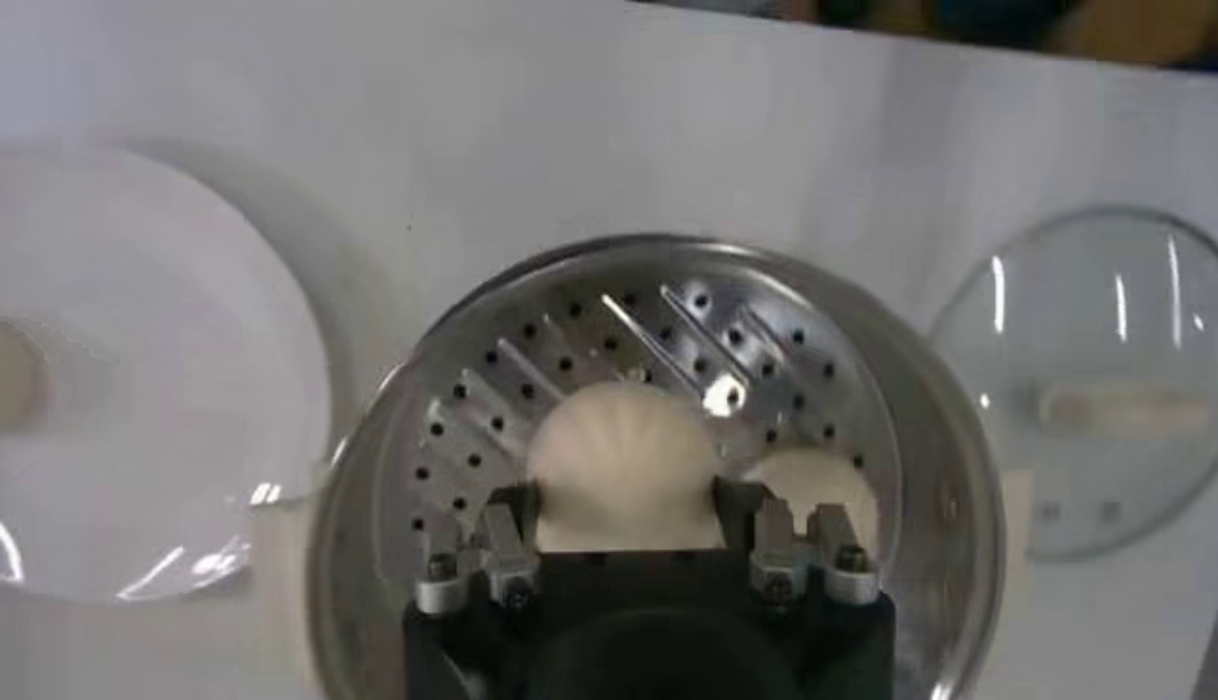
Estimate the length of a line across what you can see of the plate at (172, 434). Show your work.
Physical size ~ 30.2 cm
Edges: (165, 166), (165, 596)
Apparent size = 596 - 166 = 430 px
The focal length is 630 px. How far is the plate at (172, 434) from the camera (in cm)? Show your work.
Depth = focal length * physical size / apparent size = 630 * 30.2 / 430 = 44.2 cm
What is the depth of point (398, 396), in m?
0.295
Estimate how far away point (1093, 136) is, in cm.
45.9
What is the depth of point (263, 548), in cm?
27.1
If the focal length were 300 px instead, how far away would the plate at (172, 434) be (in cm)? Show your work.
Depth = focal length * physical size / apparent size = 300 * 30.2 / 430 = 21.1 cm
